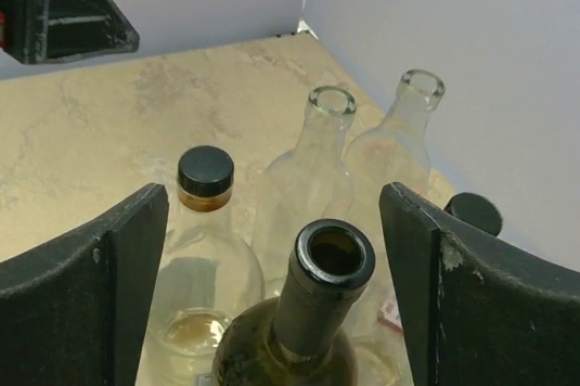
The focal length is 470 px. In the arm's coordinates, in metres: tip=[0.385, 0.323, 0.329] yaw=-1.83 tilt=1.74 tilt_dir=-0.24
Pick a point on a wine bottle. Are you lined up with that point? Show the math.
Wine bottle: at (318, 304)
Spot straight below the gripper: (245, 338)
Gap right in the image ~ 0.022 m
Gap up in the image ~ -0.015 m, after correcting for the viewing angle (in raw pixels, the point is above the landing spot)
Image right, in the arm's axes = (cos(yaw), sin(yaw)) = (cos(-1.83), sin(-1.83)) = (-0.256, -0.967)
Image up, in the arm's axes = (-sin(yaw), cos(yaw)) = (0.967, -0.256)
Move = gap right * image right + gap up * image up = 0.022 * (-0.256, -0.967) + (-0.015) * (0.967, -0.256) = (-0.020, -0.017) m
Target = tip + move = (0.385, 0.323) + (-0.020, -0.017) = (0.365, 0.306) m
Distance to move = sqrt((-0.020)**2 + (-0.017)**2) = 0.026 m
Lined up (within 0.02 m)? 0.026 >= 0.02, so no
